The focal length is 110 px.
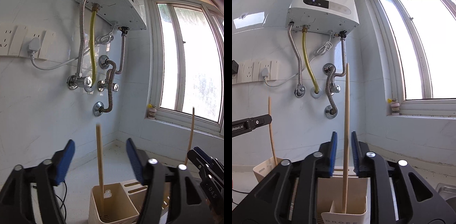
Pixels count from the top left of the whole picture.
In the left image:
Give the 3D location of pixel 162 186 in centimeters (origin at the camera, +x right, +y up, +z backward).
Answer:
(3.4, -4.7, -5.0)

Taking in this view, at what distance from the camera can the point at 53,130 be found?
29.0 centimetres

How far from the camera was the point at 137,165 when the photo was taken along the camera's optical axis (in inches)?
3.14

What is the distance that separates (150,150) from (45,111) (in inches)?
21.88

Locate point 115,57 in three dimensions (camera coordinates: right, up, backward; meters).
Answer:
(0.024, 0.272, -0.484)

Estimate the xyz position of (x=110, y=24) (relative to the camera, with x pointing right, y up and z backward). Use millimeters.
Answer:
(8, 431, -393)

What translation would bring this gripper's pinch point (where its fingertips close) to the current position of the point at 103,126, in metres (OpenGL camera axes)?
(-0.027, -0.030, -0.393)

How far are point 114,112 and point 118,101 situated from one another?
2.74 inches

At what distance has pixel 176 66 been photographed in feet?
1.744

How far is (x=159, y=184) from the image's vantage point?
5.2 cm

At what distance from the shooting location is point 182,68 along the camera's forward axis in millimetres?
512

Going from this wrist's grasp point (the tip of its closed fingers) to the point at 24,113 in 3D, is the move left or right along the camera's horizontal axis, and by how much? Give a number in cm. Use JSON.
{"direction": "left", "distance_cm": 20.9}

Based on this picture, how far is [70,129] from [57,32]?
335 millimetres

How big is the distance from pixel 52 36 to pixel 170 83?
636 millimetres

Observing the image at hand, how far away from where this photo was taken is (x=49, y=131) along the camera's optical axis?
0.280 metres

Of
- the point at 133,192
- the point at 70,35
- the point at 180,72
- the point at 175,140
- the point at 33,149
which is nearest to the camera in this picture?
the point at 133,192

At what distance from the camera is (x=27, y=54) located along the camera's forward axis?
168mm

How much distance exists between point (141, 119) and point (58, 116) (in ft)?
1.431

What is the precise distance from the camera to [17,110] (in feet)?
0.606

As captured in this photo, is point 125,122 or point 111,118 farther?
point 125,122

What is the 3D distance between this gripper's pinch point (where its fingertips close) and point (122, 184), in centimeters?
10.0

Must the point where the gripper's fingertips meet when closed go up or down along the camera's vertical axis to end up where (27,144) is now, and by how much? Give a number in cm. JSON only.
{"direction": "down", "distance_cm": 5.0}

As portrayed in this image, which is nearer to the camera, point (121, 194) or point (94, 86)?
point (121, 194)

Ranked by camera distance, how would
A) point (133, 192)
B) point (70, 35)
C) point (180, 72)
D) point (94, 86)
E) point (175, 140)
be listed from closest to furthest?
point (133, 192) → point (70, 35) → point (94, 86) → point (175, 140) → point (180, 72)

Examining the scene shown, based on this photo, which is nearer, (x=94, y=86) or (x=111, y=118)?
(x=94, y=86)

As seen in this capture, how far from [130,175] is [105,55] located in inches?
20.73

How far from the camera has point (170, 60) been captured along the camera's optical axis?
544mm
